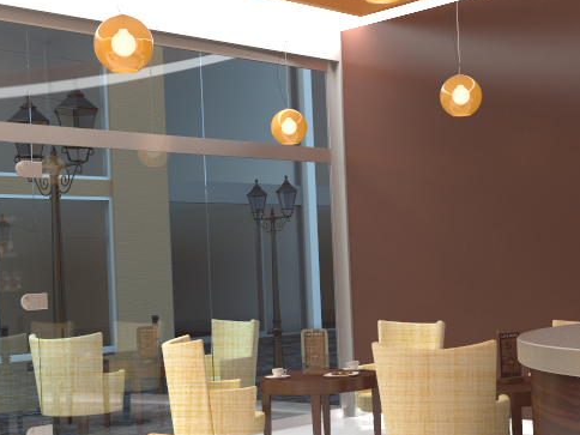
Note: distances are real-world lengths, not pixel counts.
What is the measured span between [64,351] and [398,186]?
136 inches

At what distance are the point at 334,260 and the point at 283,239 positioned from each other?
699mm

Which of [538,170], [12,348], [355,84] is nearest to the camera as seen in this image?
[12,348]

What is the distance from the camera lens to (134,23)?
553 centimetres

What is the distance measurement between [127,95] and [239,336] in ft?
7.58

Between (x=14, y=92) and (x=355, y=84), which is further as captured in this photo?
(x=355, y=84)

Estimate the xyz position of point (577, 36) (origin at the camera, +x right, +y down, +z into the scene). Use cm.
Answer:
(230, -146, 842)

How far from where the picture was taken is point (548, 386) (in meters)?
4.09

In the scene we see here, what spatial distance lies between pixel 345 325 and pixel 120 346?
101 inches

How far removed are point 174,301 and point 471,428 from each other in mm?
4036

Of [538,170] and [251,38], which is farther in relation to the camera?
[251,38]

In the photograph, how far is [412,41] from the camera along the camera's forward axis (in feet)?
32.3

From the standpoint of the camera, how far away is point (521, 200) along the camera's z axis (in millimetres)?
8879

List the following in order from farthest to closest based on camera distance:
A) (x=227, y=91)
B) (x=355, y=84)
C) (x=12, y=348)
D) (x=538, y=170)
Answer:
(x=355, y=84) > (x=227, y=91) > (x=538, y=170) > (x=12, y=348)

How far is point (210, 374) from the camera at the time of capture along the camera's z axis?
9.29 metres

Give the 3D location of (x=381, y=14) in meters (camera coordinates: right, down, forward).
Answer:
(0.88, -1.94, 10.26)

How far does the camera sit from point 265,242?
9.82 metres

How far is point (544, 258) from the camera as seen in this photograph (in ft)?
28.5

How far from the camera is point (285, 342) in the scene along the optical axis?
9.91 m

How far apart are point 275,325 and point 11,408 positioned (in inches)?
105

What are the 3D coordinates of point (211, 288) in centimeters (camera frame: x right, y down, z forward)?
(-68, 62, 937)

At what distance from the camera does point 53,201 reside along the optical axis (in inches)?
330

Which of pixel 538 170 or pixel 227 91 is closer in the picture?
pixel 538 170
